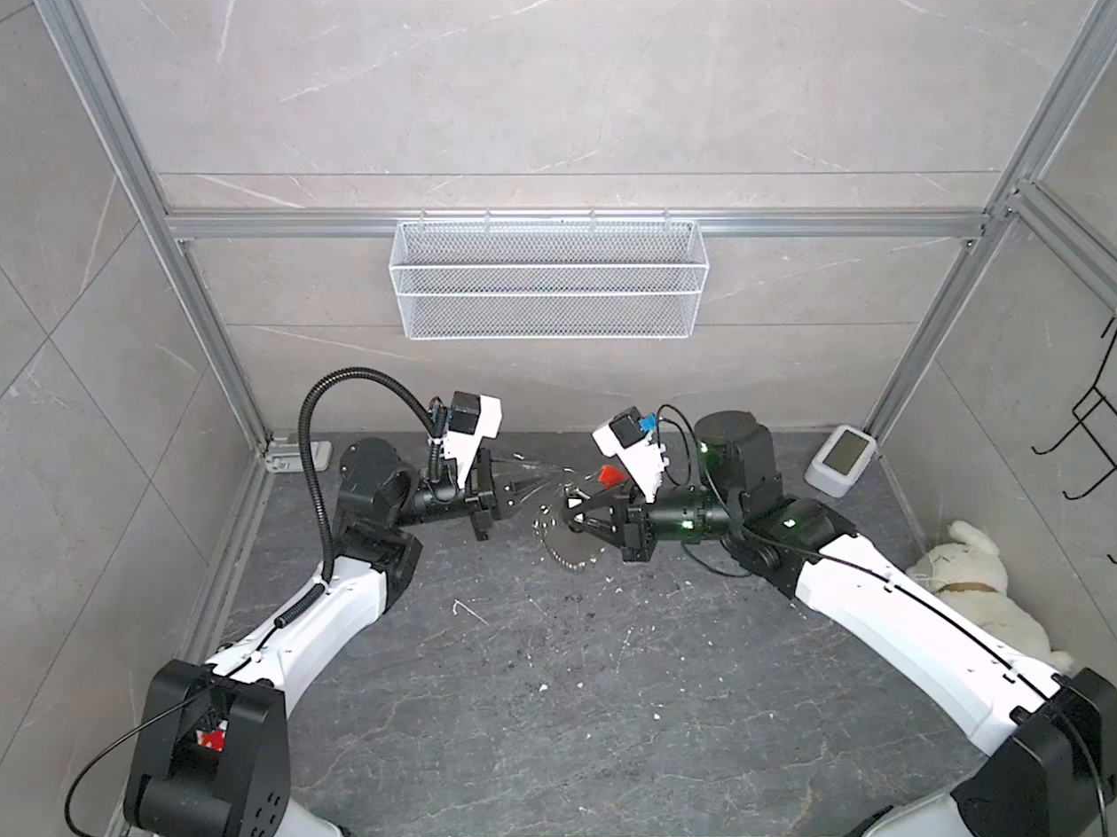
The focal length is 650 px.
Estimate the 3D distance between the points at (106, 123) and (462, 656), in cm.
84.2
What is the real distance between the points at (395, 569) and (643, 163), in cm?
64.9
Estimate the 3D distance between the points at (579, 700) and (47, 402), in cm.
75.2
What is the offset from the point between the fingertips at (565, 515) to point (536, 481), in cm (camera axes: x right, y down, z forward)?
-3.3, -3.7, -2.5
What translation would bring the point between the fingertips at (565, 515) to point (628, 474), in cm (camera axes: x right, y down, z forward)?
6.0, -4.4, -7.2
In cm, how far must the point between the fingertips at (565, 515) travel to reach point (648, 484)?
11.1
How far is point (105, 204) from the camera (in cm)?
84.4
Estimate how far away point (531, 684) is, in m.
0.918
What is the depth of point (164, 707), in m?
0.447
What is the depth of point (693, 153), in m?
0.877
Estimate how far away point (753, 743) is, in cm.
86.9
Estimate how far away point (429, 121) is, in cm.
84.4
